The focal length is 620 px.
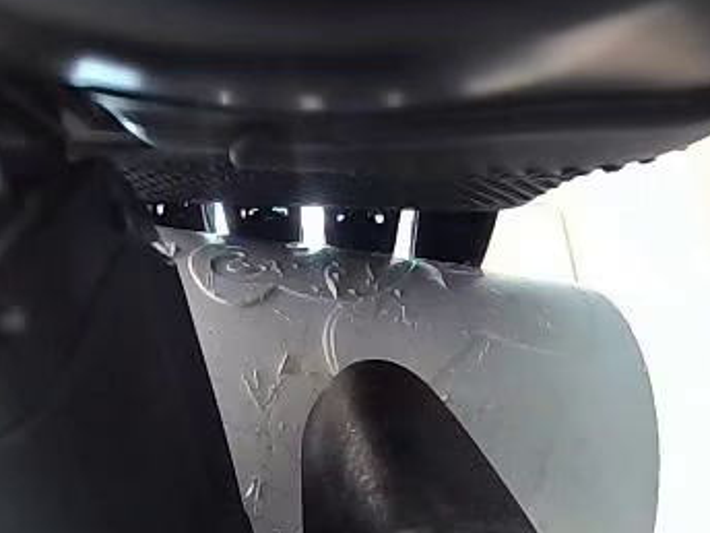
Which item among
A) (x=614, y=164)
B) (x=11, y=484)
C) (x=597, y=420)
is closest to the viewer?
(x=11, y=484)

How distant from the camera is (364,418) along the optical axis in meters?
0.078

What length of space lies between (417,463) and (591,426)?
55mm

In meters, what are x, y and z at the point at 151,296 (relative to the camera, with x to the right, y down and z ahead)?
(-0.020, 0.003, 0.062)

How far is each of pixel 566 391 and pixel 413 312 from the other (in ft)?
0.103

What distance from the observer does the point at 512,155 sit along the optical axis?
0.069 meters

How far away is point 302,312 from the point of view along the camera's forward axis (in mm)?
102

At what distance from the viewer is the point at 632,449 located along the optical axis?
113 mm

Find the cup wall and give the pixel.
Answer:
[521, 399]

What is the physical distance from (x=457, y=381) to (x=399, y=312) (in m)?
0.015

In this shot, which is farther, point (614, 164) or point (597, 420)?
point (597, 420)

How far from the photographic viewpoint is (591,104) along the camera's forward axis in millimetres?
61

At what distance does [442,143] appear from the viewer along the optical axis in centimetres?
6.5

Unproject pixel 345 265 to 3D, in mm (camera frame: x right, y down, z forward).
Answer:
(-2, 0, 110)

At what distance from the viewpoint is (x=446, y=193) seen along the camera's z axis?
0.081 metres

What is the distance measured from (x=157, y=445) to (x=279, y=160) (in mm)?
31

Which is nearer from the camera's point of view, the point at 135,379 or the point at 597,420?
the point at 135,379

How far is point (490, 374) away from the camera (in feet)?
0.356
